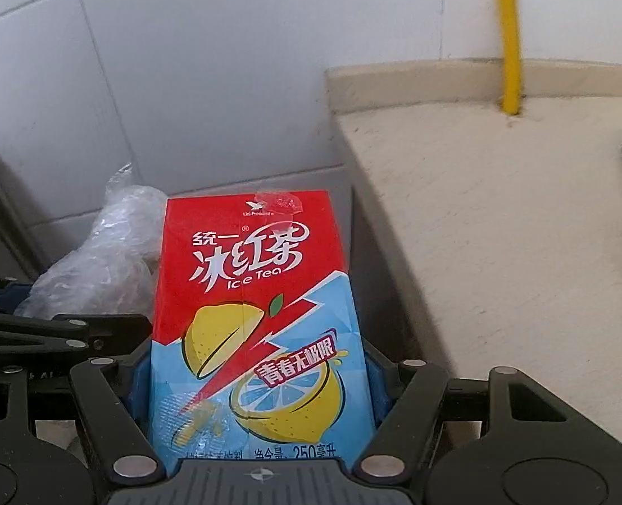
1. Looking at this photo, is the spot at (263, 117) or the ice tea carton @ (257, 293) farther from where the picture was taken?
The spot at (263, 117).
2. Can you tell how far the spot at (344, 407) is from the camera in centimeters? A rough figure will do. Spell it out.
Eleven centimetres.
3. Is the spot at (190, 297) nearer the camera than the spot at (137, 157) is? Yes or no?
Yes.
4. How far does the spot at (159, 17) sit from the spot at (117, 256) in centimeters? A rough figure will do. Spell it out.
Twenty-four centimetres.
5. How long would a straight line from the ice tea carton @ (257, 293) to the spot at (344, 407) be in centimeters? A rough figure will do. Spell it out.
Four centimetres.
